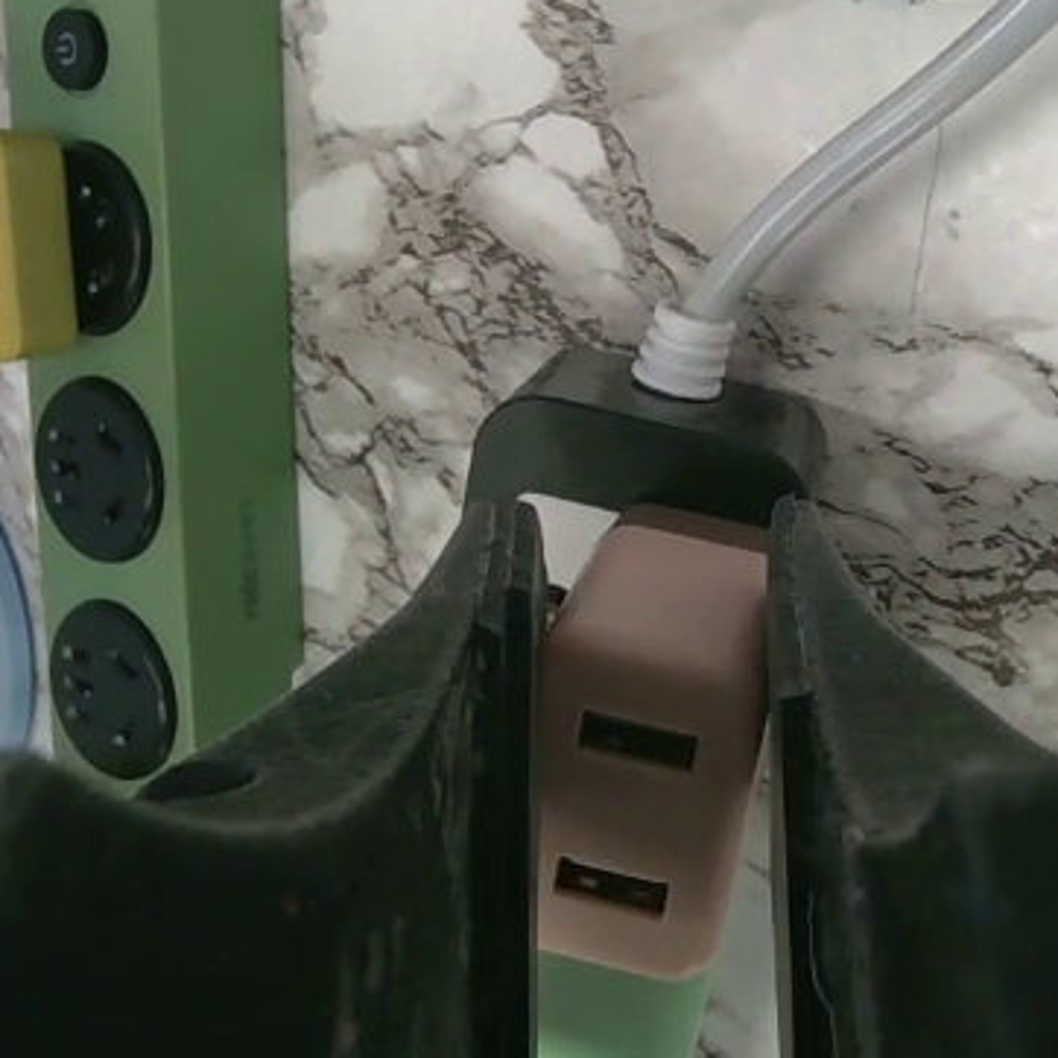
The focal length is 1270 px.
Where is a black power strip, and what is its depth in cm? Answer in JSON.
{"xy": [647, 428], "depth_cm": 17.3}
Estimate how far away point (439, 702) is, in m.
0.087
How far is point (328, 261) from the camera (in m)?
0.250
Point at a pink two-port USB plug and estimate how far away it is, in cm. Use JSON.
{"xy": [647, 729], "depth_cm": 13.2}
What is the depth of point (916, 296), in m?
0.192
